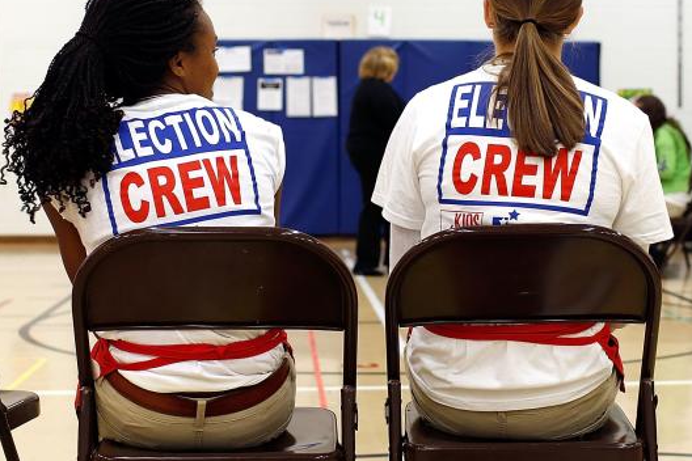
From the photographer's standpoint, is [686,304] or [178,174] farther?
[686,304]

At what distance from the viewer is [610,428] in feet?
6.33

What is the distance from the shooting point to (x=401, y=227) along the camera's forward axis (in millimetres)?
2061

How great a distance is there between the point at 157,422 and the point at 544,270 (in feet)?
2.03

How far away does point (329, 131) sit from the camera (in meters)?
9.91

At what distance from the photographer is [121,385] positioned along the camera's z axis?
1.86m

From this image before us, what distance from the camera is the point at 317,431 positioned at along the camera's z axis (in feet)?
6.37

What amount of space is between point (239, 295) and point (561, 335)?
534mm

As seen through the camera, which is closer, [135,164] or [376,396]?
[135,164]

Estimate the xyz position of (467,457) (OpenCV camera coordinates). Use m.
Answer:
(0.18, 0.34, 1.79)

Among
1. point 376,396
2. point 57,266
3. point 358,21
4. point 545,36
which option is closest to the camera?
point 545,36

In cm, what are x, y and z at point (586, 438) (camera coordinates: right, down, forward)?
(37, 32, 189)

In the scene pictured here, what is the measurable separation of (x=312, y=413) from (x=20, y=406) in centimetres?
52

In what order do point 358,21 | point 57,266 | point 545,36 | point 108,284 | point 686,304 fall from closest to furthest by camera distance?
point 108,284
point 545,36
point 686,304
point 57,266
point 358,21

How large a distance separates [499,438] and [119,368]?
0.60 m

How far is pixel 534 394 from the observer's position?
1.88m

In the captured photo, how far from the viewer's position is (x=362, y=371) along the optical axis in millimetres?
4608

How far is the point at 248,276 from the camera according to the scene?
171 centimetres

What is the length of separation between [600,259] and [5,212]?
368 inches

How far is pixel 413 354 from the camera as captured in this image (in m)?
2.01

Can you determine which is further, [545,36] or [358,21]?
[358,21]

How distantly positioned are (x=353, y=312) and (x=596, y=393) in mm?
450

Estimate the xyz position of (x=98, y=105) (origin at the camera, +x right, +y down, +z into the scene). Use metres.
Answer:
(-0.38, -0.19, 1.90)
